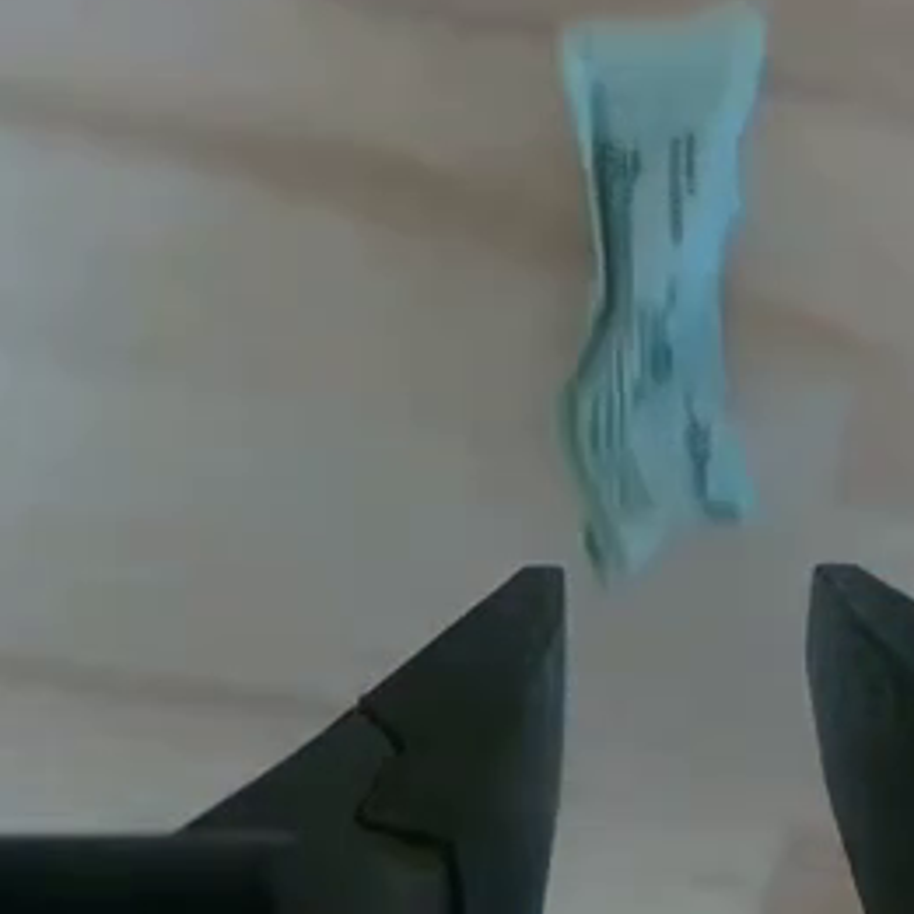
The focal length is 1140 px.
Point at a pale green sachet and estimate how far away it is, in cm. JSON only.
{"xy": [660, 75], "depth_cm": 11.4}
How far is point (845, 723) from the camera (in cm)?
9.4
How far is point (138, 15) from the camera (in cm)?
11.3
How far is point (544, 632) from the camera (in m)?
0.088
